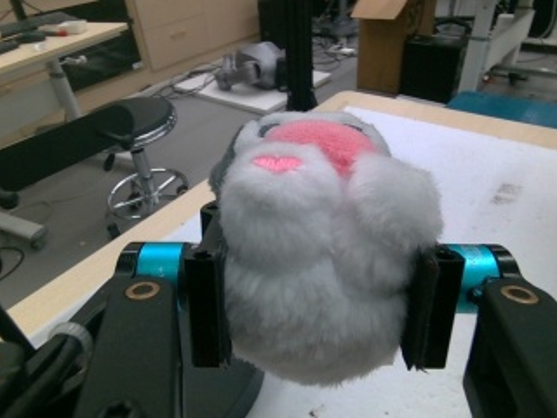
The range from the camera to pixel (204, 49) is 305.6cm.
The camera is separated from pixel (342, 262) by 7.5cm.
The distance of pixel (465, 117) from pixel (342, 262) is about 66.7cm.
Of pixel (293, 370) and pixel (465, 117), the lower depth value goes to pixel (293, 370).
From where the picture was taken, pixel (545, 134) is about 58.0cm away.
